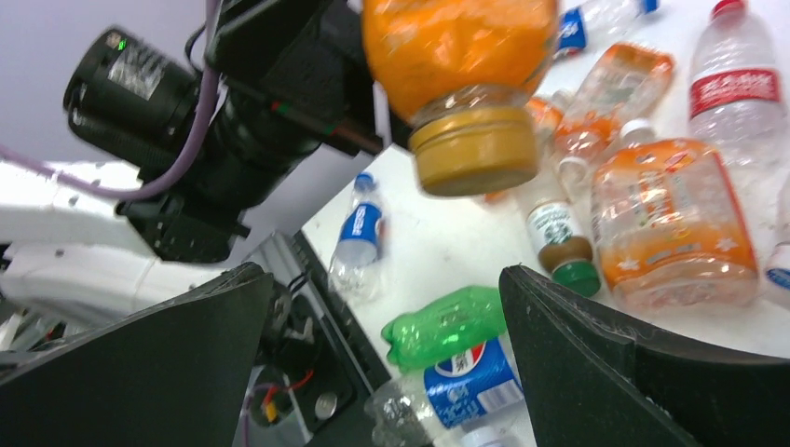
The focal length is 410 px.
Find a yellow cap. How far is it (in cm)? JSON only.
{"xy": [472, 148], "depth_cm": 11.8}
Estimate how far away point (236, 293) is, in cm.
12.1
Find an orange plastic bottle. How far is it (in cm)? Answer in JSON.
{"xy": [459, 53], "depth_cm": 11.7}
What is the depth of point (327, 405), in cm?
45.9
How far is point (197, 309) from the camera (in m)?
0.098
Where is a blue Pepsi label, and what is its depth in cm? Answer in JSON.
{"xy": [472, 386], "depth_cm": 33.7}
